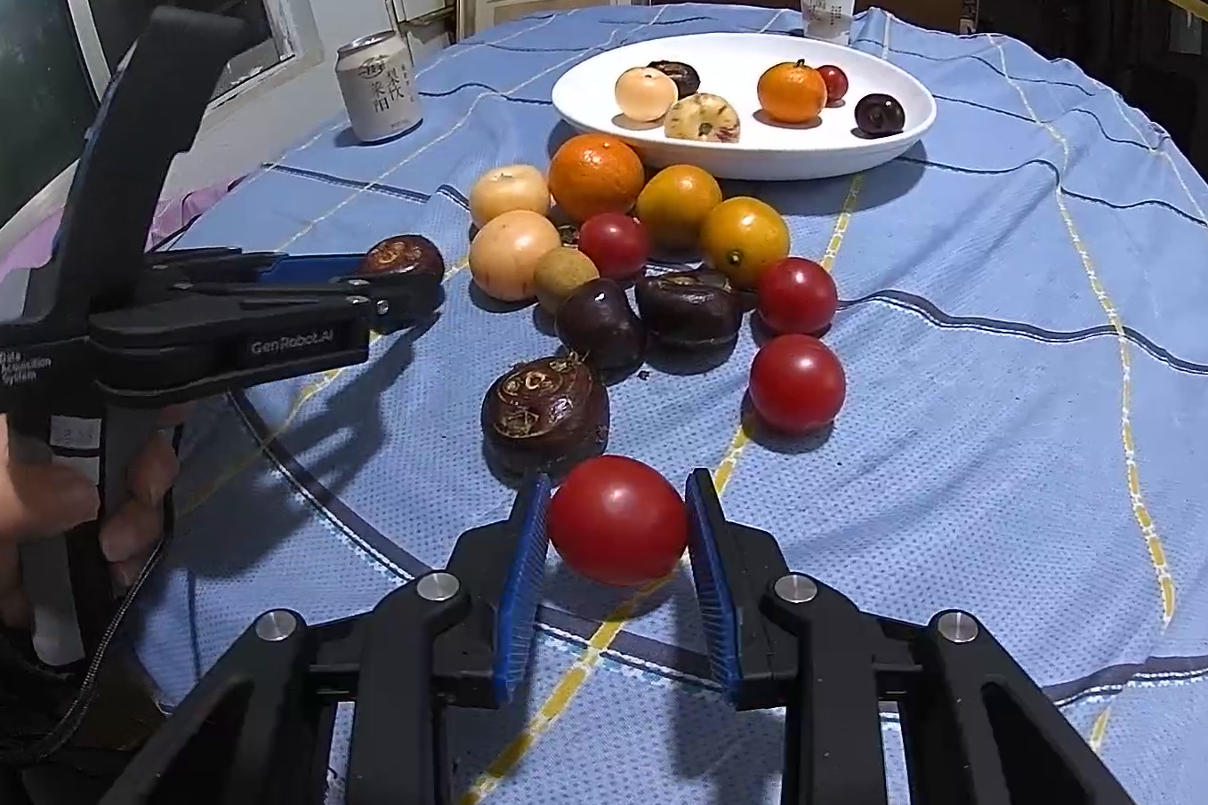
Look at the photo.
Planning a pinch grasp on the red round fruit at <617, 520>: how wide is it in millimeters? 29
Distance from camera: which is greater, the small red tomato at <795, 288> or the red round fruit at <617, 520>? small red tomato
